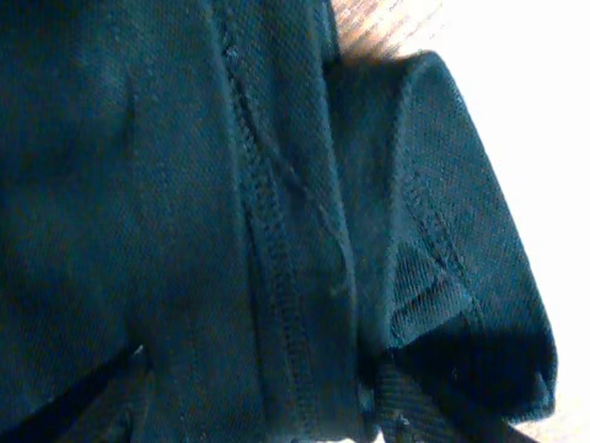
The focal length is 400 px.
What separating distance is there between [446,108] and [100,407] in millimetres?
86

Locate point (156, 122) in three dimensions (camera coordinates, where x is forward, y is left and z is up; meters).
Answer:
(0.076, 0.027, 0.019)

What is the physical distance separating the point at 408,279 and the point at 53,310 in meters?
0.078

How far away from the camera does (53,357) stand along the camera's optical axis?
8.6 cm

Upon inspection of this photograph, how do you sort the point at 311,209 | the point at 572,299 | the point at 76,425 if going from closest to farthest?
the point at 76,425, the point at 311,209, the point at 572,299

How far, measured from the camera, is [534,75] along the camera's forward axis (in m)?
0.086

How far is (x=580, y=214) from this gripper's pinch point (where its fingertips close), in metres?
0.083

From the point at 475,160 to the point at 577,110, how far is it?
2.6 cm

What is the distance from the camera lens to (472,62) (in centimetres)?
8.5

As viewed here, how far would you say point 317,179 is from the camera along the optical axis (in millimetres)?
77

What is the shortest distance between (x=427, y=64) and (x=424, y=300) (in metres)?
0.049

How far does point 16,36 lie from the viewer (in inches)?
2.70

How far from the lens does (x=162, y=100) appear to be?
75 mm

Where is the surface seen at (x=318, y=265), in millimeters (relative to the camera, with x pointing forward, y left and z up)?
(82, -5, -9)

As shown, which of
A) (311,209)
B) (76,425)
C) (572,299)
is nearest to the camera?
(76,425)

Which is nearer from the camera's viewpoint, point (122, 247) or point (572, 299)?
point (122, 247)

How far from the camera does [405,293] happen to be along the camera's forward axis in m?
0.089

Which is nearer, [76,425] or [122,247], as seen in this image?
[76,425]

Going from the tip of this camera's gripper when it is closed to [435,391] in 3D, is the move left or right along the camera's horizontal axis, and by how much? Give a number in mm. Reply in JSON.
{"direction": "right", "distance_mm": 33}

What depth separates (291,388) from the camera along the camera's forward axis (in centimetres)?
9.0

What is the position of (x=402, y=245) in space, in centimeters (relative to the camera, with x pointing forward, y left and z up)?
(8.5, -2.2, -0.5)

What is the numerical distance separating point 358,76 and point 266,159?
0.023 m

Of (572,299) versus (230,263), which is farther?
(572,299)

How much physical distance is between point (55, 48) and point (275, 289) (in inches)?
2.48

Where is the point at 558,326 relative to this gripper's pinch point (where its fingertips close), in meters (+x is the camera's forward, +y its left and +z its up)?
(0.015, -0.077, 0.007)

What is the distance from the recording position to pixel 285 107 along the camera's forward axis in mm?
75
